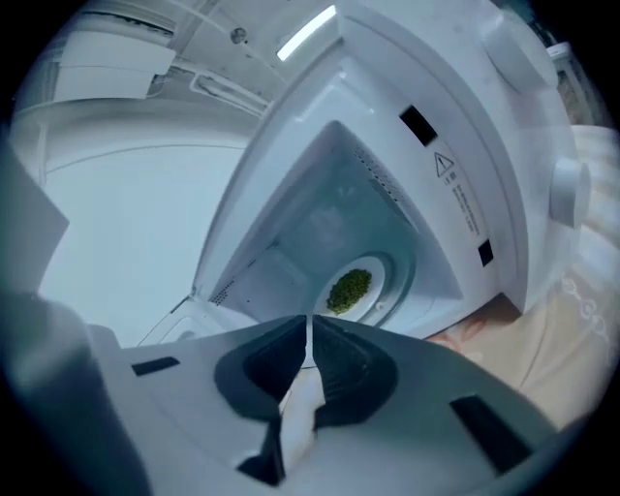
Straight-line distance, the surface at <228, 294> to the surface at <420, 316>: 281 millimetres.
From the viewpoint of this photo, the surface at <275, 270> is 370 millimetres away.
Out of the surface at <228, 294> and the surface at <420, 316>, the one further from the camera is the surface at <228, 294>.
